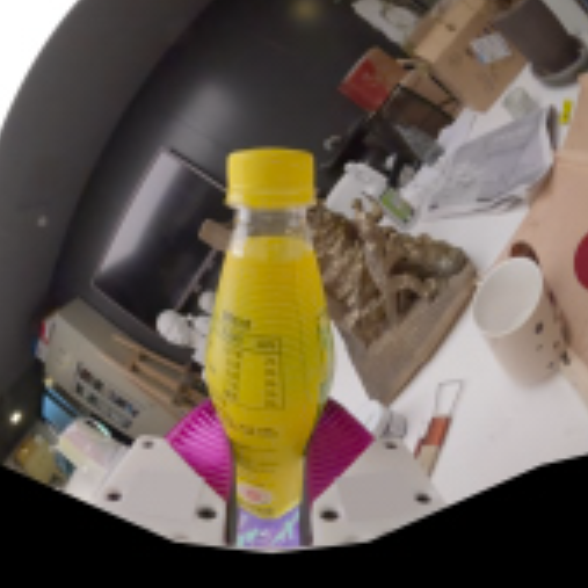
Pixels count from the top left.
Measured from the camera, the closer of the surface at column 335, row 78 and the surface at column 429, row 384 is the surface at column 429, row 384.
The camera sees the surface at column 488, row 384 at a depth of 29.8 centimetres.
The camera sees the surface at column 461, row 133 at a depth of 73.1 centimetres.
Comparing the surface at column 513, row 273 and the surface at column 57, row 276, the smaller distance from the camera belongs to the surface at column 513, row 273.
